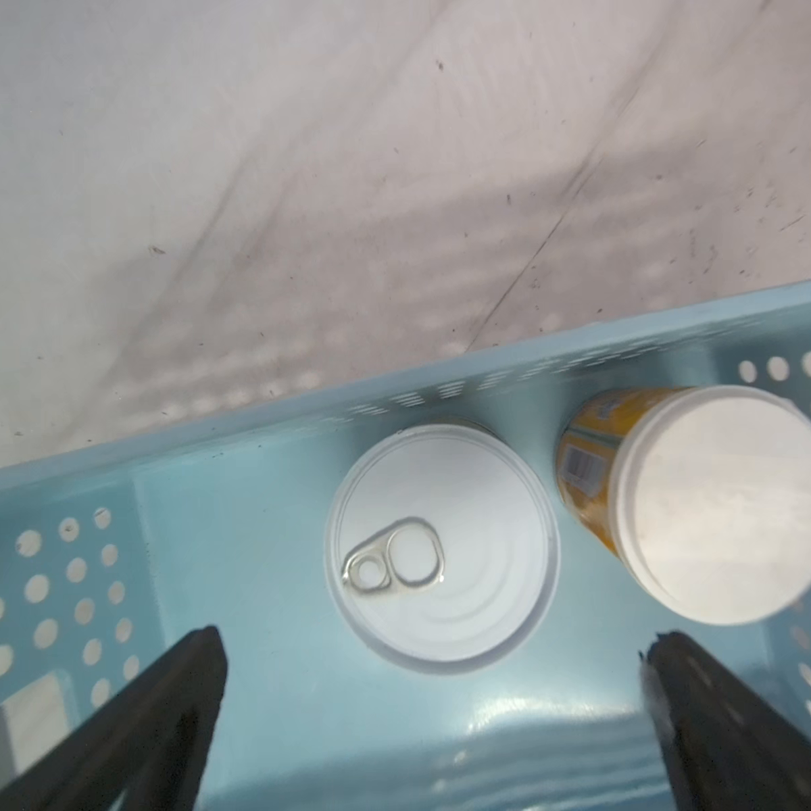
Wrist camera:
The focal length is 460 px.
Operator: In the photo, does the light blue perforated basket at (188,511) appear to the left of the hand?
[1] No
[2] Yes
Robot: 2
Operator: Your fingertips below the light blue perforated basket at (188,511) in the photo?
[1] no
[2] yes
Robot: 2
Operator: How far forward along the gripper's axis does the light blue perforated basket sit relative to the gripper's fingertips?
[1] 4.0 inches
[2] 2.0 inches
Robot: 1
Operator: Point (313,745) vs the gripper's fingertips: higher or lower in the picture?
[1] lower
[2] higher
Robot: 1
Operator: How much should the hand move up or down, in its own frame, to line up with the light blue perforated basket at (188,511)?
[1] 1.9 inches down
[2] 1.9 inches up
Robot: 1
